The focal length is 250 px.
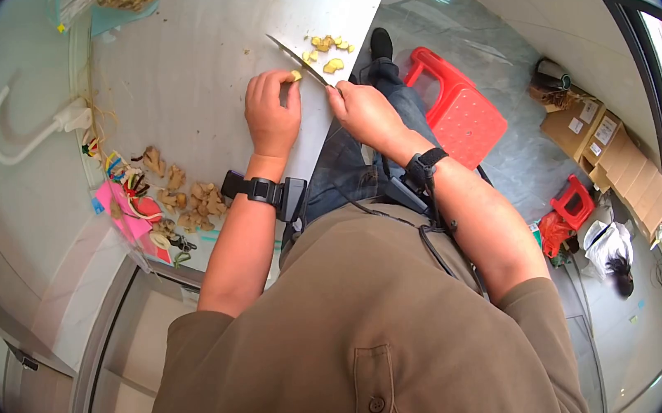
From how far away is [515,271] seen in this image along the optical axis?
230mm

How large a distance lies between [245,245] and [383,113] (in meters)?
0.275

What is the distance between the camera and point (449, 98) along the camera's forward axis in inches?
28.66

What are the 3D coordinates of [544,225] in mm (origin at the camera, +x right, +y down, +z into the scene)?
(2089, 190, 1818)

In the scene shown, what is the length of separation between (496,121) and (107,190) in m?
1.288

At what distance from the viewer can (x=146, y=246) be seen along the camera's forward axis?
0.713 metres

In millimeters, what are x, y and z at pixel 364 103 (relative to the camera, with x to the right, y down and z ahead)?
(49, -147, 341)

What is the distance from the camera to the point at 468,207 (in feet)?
0.905

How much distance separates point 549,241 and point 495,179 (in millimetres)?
1173

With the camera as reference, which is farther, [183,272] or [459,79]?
[183,272]

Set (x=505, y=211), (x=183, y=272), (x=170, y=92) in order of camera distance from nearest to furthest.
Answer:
1. (x=505, y=211)
2. (x=170, y=92)
3. (x=183, y=272)

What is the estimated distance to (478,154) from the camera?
846mm

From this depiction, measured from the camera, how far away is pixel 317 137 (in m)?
0.453

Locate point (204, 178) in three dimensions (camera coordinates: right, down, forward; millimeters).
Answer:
(-282, -63, 515)

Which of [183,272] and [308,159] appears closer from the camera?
[308,159]

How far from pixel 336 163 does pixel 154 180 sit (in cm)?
47.1

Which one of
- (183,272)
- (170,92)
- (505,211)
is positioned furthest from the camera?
(183,272)

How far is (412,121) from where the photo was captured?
60.4 centimetres

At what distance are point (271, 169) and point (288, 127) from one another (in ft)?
0.234

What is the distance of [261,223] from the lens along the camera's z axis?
368mm

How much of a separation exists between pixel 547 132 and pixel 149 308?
97.78 inches

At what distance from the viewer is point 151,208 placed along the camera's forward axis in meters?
0.582
